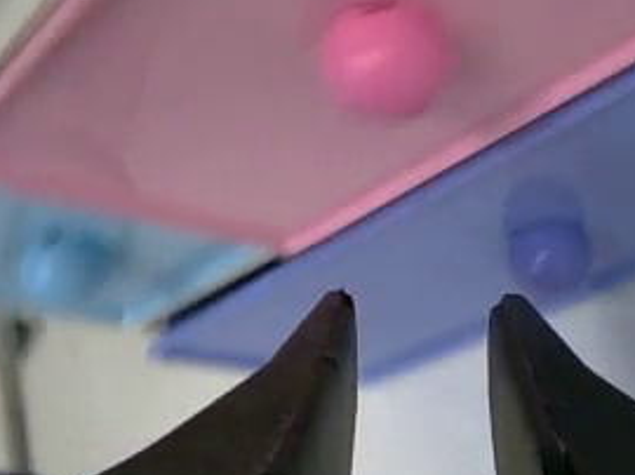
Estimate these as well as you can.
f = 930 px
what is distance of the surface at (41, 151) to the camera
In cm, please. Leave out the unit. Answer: 16.7
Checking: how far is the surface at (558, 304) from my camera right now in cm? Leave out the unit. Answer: 24.0
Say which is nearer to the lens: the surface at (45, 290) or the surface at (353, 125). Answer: surface at (353, 125)
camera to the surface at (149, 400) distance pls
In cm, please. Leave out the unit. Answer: 42.4
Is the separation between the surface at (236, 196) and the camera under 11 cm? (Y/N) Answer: N
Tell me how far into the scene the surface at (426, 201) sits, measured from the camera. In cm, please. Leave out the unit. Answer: 18.6
